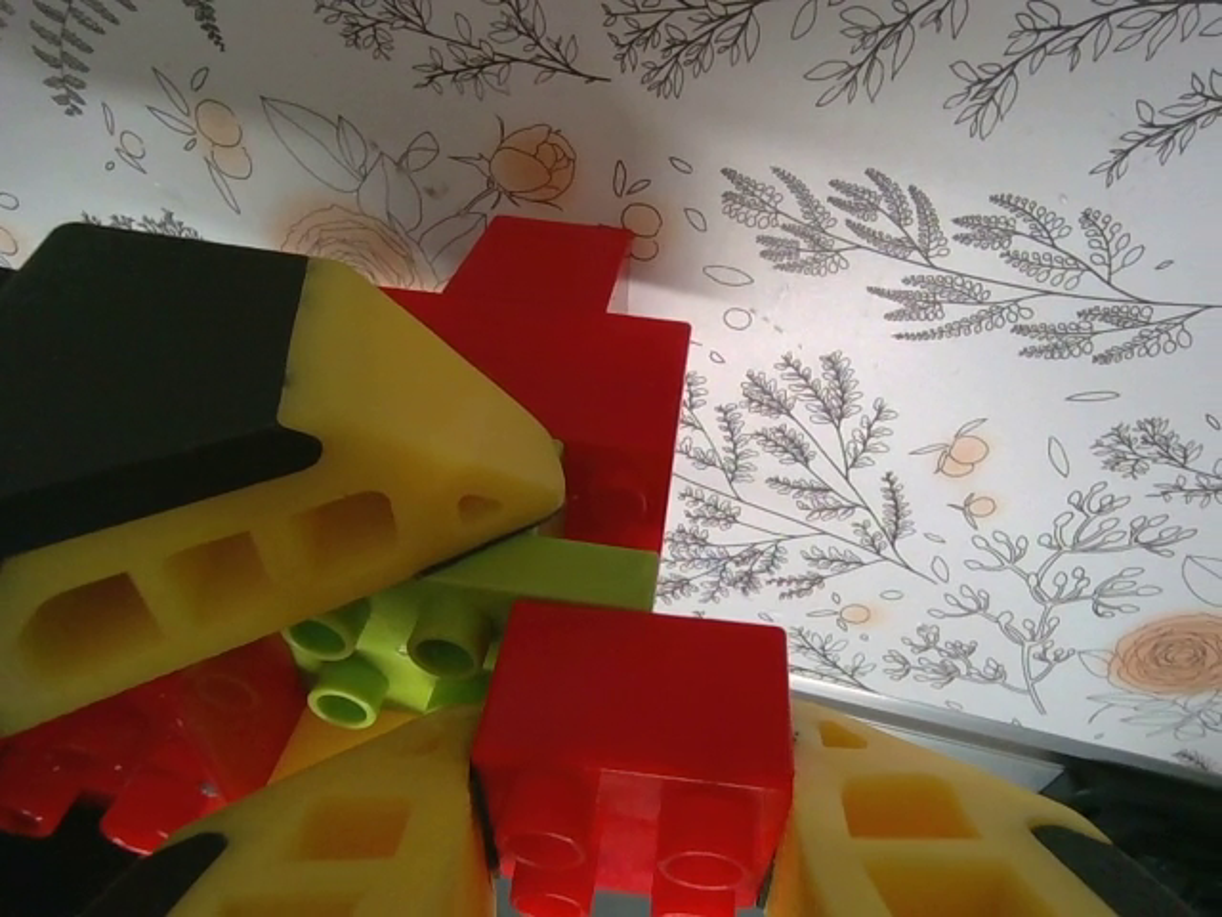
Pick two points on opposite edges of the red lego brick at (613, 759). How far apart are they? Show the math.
Real span ~ 3.1 cm
Edges: (472, 759), (793, 759)
Apparent span = 793 - 472 = 321 px
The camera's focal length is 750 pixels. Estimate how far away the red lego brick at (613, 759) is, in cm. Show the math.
Distance = focal length * real span / apparent span = 750 * 3.1 / 321 = 7.2 cm
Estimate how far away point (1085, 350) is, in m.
0.167
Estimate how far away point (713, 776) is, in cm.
7.2
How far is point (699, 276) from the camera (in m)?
0.171
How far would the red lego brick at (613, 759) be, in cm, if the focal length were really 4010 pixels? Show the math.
Distance = focal length * real span / apparent span = 4010 * 3.1 / 321 = 38.7 cm
